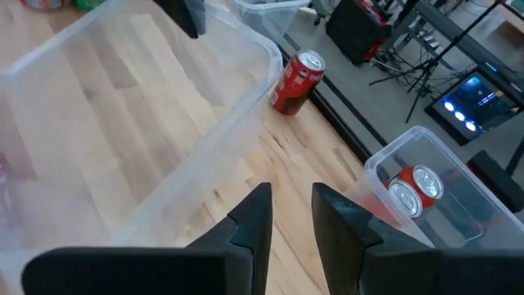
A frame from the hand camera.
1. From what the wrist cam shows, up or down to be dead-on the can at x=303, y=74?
Up.
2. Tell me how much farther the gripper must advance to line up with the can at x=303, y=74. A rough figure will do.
37cm.
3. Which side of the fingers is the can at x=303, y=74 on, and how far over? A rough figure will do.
5cm to the right.
